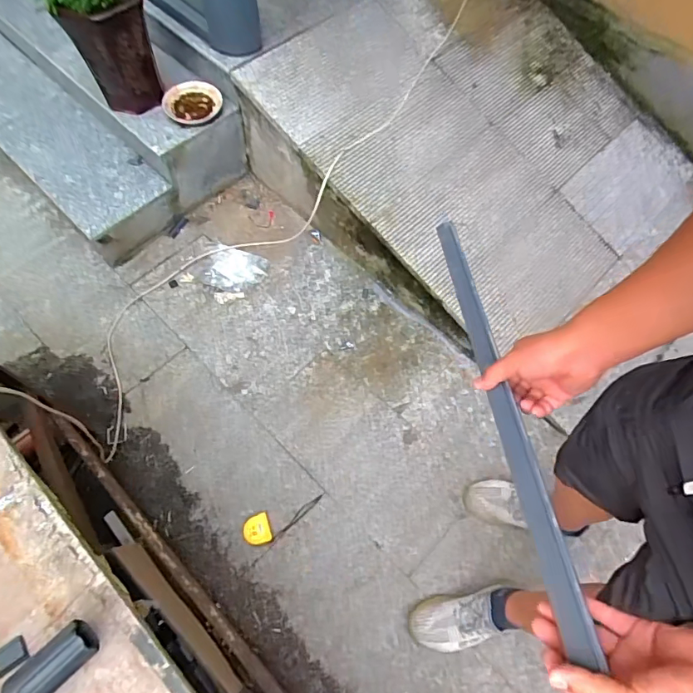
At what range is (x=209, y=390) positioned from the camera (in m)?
1.35

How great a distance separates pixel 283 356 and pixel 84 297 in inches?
27.08

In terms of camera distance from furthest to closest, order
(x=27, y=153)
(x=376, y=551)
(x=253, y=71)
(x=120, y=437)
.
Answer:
(x=27, y=153) > (x=253, y=71) > (x=120, y=437) > (x=376, y=551)

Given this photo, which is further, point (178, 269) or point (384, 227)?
point (178, 269)

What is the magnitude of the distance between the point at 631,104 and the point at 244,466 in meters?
1.84

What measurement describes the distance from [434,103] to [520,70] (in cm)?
39.1

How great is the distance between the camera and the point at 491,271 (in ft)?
4.46

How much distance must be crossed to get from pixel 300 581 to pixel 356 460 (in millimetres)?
322

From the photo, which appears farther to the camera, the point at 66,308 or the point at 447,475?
the point at 66,308

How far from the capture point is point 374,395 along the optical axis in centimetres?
135.6

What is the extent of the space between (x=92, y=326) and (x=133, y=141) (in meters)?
0.64

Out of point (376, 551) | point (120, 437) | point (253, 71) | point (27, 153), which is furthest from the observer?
point (27, 153)

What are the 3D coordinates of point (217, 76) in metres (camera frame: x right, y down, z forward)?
(-0.411, -0.861, 1.503)

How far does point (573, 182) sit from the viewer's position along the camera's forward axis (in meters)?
1.55

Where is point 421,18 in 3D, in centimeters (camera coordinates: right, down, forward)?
(26.6, -115.9, 167.0)

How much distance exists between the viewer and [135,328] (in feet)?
4.76

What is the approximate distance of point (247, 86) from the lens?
143.6 cm

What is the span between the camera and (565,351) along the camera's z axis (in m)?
0.52

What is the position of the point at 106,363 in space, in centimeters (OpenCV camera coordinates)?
(-70.7, 5.0, 139.2)

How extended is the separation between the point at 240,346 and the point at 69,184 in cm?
79.7

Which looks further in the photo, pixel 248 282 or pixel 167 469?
pixel 248 282

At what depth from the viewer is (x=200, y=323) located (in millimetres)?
1464

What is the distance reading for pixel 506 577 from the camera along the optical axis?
3.787 feet
